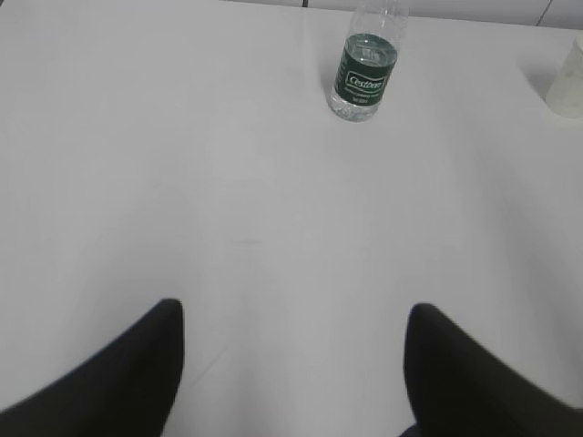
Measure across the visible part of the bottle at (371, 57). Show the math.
Actual size ≈ 5.5 cm
Edge pixels: (343, 50), (393, 64)
Size in pixels = √((393 − 343)² + (64 − 50)²) = 52 px
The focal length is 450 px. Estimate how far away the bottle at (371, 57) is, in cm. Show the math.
Depth = focal length × actual size / size in pixels = 450 × 5.5 / 52 = 47.6 cm
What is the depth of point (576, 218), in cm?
46.8
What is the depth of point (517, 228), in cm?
45.0
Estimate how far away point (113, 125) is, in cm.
47.7
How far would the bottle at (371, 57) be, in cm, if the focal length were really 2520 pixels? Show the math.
Depth = focal length × actual size / size in pixels = 2520 × 5.5 / 52 = 266.5 cm
